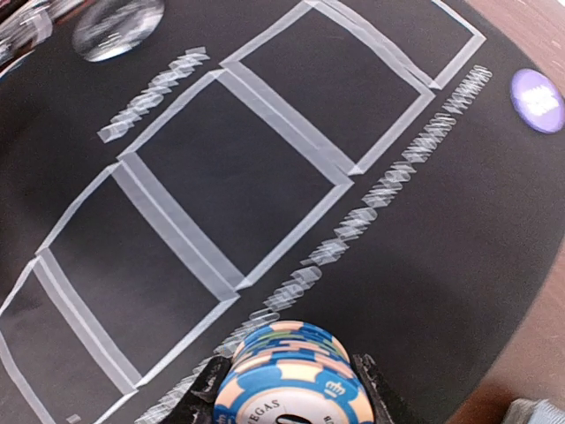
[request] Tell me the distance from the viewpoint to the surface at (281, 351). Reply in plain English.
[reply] Its depth is about 68 mm.
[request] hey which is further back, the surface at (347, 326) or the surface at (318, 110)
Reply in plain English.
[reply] The surface at (318, 110), it's more distant.
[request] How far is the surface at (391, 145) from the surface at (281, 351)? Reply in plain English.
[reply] Around 117 mm.
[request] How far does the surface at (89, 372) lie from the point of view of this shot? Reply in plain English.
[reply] 120 mm or so.
